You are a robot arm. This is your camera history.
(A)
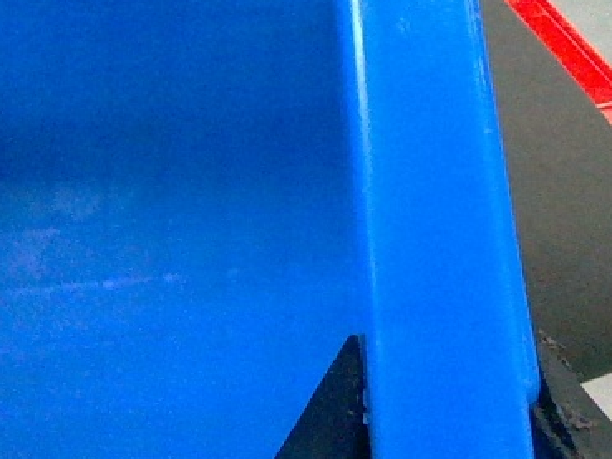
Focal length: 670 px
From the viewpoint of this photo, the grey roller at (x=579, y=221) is 41.5 cm away.
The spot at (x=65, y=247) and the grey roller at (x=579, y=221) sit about 31.2 cm from each other.
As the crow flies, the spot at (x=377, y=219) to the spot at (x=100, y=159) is 19.0 cm.
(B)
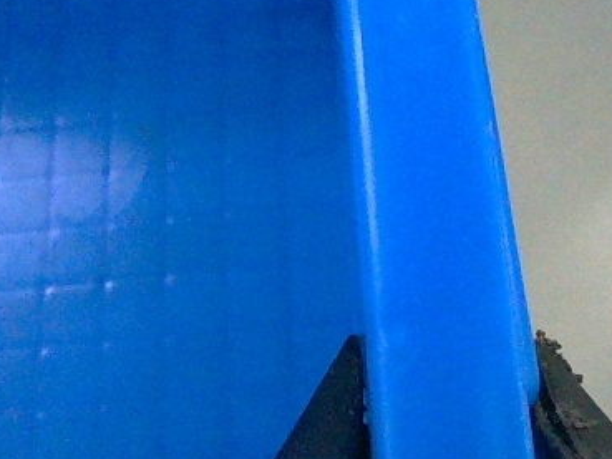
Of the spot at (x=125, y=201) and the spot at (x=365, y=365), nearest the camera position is the spot at (x=365, y=365).
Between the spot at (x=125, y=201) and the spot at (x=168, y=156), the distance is 2.2 cm.
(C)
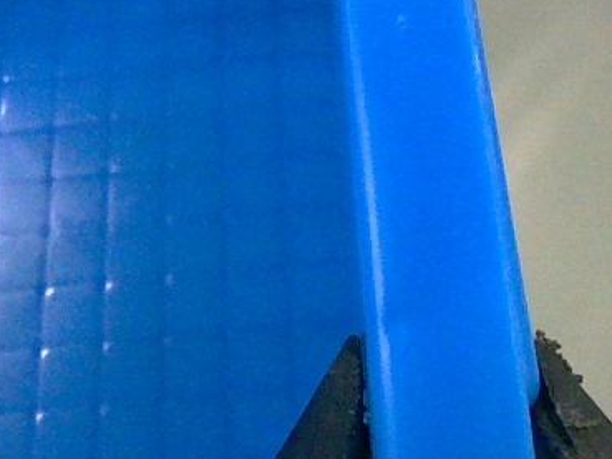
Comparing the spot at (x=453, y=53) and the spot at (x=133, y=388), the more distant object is the spot at (x=133, y=388).
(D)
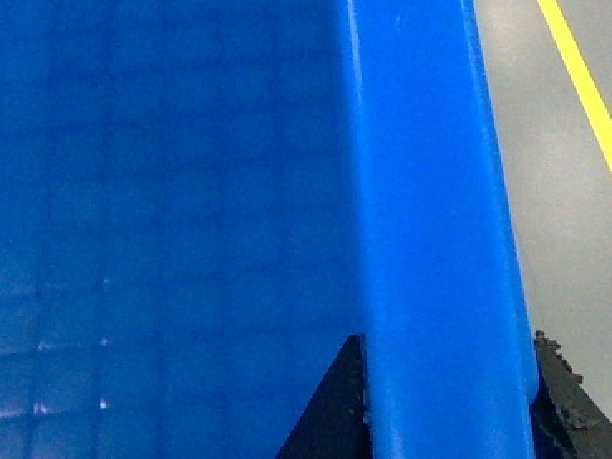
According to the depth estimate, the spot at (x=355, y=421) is 7.4 cm from the camera.
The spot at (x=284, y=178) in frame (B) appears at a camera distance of 23.6 cm.
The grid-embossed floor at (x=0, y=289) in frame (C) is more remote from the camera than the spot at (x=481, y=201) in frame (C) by 16.8 cm.
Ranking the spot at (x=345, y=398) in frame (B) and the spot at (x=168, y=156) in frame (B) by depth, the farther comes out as the spot at (x=168, y=156) in frame (B).
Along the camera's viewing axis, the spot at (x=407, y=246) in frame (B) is 7.2 cm out.
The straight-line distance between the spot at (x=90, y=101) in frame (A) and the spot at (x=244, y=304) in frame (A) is 9.5 cm.
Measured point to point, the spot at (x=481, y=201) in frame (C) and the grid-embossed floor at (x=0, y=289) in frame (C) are 21.1 cm apart.
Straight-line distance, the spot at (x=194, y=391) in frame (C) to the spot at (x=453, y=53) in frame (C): 17.2 cm.
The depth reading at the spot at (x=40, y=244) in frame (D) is 24.8 cm.
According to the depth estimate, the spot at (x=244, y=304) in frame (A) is 23.3 cm from the camera.
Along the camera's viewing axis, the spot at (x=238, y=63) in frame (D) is 26.0 cm out.
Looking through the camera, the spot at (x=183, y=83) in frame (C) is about 25.3 cm away.
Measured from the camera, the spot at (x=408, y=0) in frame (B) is 7.8 cm away.
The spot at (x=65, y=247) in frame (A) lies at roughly 24.6 cm from the camera.
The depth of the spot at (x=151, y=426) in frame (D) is 22.7 cm.
